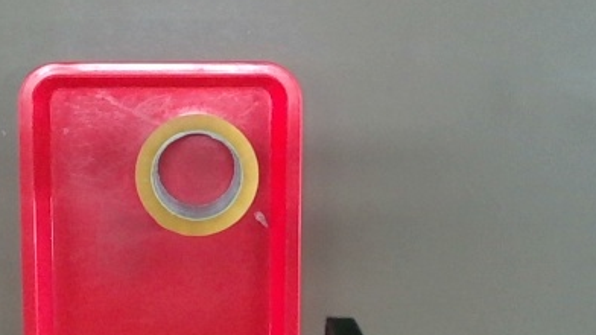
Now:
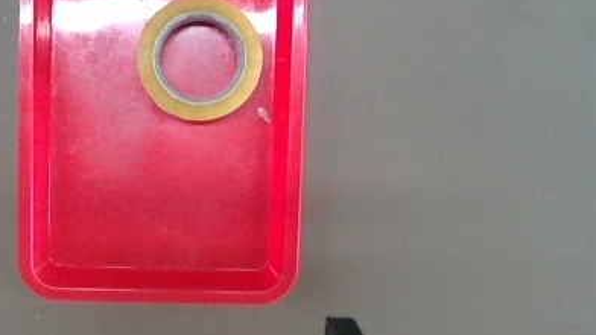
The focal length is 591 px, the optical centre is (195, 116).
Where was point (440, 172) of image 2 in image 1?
[435, 269]
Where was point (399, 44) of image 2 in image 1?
[392, 147]
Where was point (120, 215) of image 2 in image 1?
[124, 320]
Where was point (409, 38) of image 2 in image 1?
[402, 140]
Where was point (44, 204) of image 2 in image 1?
[49, 313]
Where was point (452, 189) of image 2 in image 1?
[447, 285]
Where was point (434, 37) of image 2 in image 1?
[426, 138]
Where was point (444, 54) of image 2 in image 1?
[437, 154]
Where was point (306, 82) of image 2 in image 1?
[302, 187]
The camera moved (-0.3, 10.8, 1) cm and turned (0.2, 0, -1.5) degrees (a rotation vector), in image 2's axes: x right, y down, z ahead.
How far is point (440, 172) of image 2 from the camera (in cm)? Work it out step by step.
In image 1: (435, 269)
Lens distortion: small
Without the rotation = (435, 269) rotated by (-0.2, 0, 1.5) degrees = (431, 277)
Parallax in y = 277 - 172 = 105 px
Pixels from centre = 277 - 116 = 161 px
Depth = (focal length × move down - pixels from centre × move ahead) / parallax = (591 × 10.8 - 161 × 1) / 105 = (6382.8 - 161) / 105 = 6221.8 / 105 = 59.3 cm
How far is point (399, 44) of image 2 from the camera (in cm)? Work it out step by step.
In image 1: (392, 147)
Lens distortion: small
Without the rotation = (392, 147) rotated by (-0.2, 0, 1.5) degrees = (391, 154)
Parallax in y = 154 - 44 = 110 px
Pixels from centre = 154 - 116 = 38 px
Depth = (focal length × move down - pixels from centre × move ahead) / parallax = (591 × 10.8 - 38 × 1) / 110 = (6382.8 - 38) / 110 = 6344.8 / 110 = 57.7 cm
